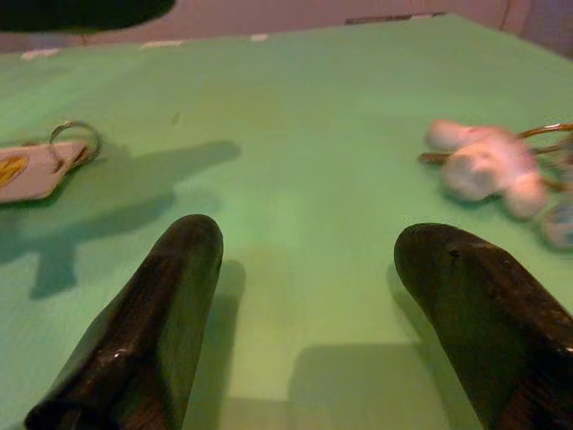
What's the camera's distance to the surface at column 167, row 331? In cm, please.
6.3

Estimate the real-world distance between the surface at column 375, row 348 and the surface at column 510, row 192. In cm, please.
8.2

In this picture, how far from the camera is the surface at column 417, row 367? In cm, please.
9.2

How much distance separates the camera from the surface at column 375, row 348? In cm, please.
9.7

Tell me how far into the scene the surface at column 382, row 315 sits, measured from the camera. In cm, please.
10.5

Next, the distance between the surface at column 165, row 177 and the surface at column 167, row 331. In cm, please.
12.2

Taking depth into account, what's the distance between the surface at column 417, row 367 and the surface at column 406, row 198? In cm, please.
7.4

